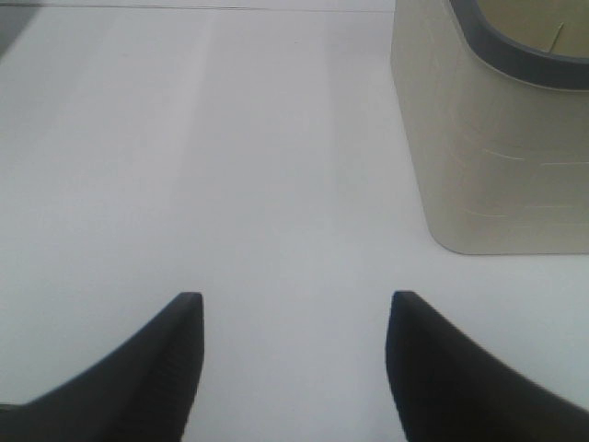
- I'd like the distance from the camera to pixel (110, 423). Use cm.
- approx. 6.4 cm
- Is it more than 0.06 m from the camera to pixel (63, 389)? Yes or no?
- yes
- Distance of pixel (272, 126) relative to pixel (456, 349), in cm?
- approx. 46.7 cm
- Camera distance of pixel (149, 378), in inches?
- approx. 3.1 in
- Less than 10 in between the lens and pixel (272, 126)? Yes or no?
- no
